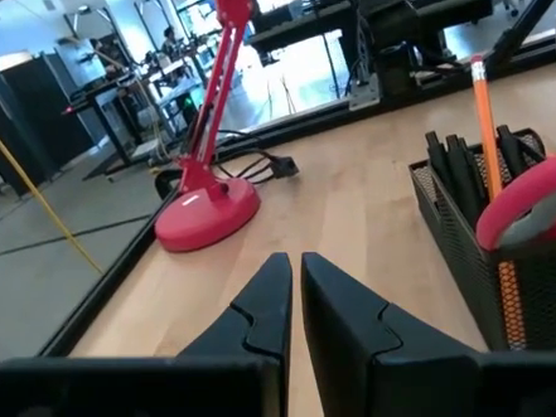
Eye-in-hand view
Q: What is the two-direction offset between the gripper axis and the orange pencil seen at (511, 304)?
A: Right by 4.3 in, down by 2.2 in
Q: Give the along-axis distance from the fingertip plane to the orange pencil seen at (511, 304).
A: 2.4 in
